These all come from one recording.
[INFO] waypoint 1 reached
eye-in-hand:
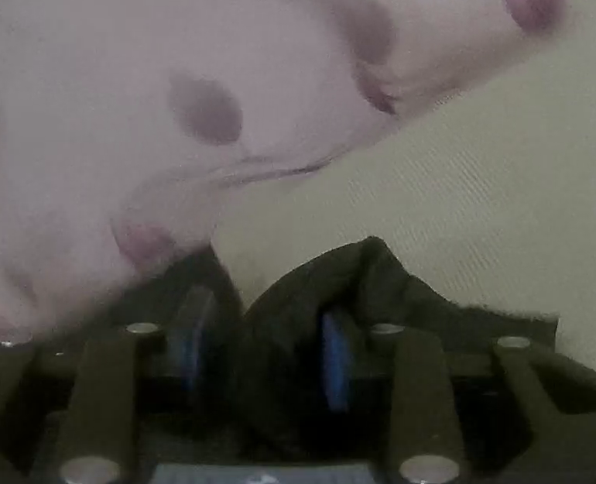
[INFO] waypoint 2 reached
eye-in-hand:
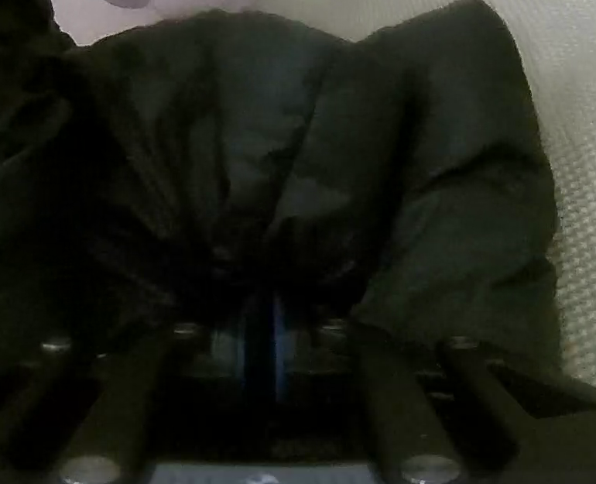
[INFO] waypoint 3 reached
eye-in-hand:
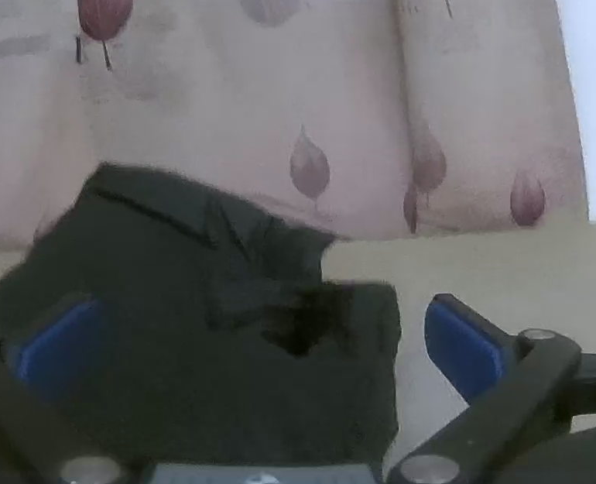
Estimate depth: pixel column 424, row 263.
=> 0.659 m.
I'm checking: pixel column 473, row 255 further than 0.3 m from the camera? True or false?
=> True.
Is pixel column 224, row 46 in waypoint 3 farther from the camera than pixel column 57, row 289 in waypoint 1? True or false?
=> True.
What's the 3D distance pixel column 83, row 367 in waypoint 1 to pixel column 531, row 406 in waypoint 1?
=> 0.062 m.
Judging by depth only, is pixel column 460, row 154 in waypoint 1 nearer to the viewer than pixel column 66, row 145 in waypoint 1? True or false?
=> True.
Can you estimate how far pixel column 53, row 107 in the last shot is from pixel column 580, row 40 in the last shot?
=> 0.756 m.
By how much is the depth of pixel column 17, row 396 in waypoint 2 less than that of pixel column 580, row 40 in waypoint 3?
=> 0.637 m.
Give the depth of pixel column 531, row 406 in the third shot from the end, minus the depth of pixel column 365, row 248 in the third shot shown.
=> -0.662 m.
